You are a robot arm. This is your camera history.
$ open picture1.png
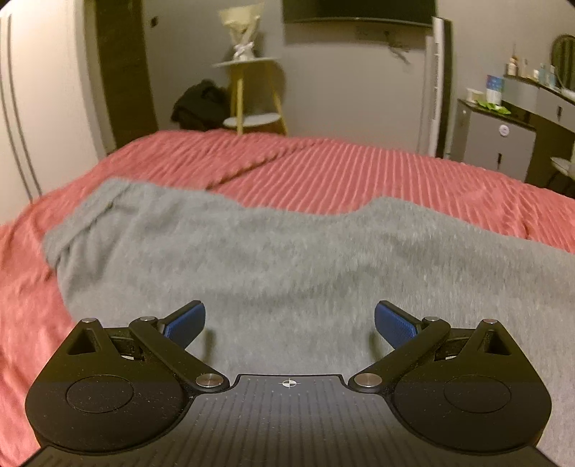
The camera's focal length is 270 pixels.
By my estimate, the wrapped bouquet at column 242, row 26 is 1.296 m from the camera.
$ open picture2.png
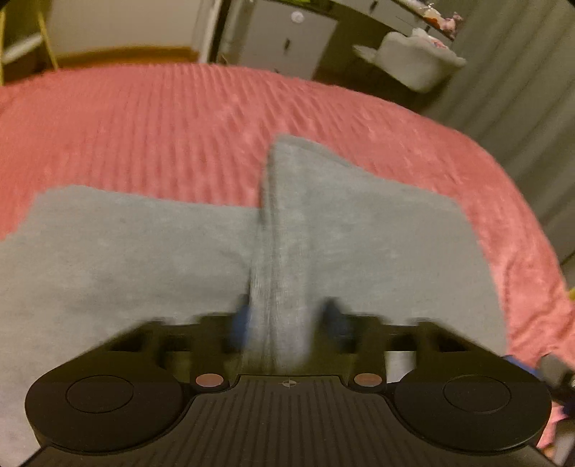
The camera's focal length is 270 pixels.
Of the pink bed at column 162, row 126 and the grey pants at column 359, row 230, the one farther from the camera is the pink bed.
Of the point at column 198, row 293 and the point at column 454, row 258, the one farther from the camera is the point at column 454, row 258.
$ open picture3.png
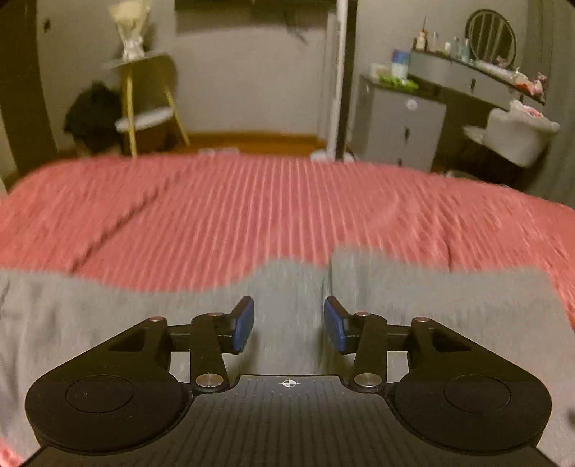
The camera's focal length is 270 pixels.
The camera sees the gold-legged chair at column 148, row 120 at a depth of 1.431 m.
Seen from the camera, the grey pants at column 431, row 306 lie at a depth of 0.199 m.
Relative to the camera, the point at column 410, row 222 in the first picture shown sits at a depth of 0.243 m.
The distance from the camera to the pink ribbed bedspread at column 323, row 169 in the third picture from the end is 0.429 m.
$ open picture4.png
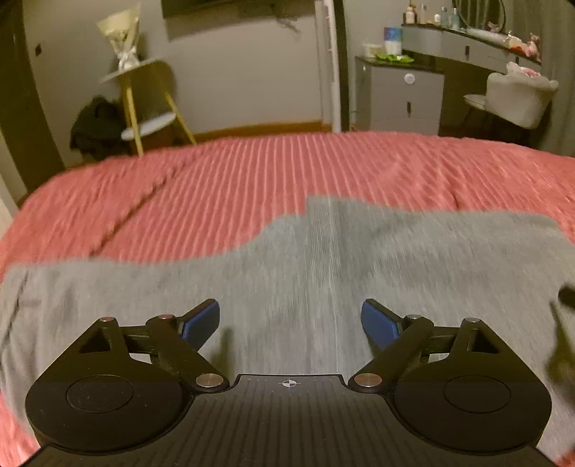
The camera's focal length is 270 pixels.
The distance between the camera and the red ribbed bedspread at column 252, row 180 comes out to 0.359 m.
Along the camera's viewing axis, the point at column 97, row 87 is 1.443 m out.
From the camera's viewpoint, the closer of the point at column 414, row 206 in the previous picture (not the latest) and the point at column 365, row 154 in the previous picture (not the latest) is the point at column 414, row 206 in the previous picture (not the latest).
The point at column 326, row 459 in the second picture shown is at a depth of 0.039 m.
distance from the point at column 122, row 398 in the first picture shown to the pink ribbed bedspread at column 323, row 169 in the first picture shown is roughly 0.422 m
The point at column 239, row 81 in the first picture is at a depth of 1.434 m.
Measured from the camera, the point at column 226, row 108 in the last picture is 1.703 m away.
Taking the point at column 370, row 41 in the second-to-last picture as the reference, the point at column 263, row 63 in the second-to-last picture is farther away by 0.235 m.
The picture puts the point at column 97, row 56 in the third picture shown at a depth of 1.270 m.
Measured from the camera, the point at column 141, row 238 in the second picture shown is 0.157 m away.
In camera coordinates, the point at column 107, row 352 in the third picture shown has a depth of 0.064 m.
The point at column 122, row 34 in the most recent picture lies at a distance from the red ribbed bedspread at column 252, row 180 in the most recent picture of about 1.607 m.
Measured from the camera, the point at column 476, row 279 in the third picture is 0.222 m away.
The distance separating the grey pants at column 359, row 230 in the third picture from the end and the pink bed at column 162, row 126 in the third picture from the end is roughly 0.215 m.
